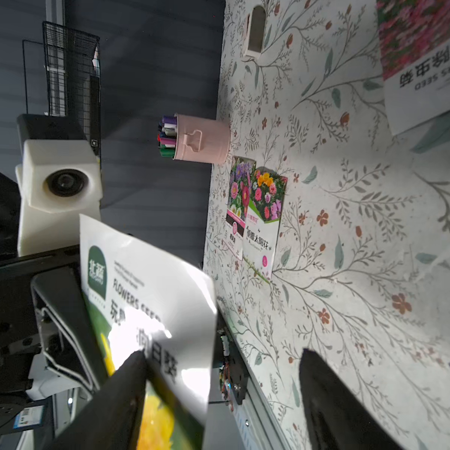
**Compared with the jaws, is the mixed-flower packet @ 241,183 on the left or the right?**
Right.

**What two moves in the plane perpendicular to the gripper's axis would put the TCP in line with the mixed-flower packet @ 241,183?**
2.5 cm right, 6.7 cm down.

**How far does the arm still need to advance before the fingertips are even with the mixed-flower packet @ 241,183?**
39.7 cm.

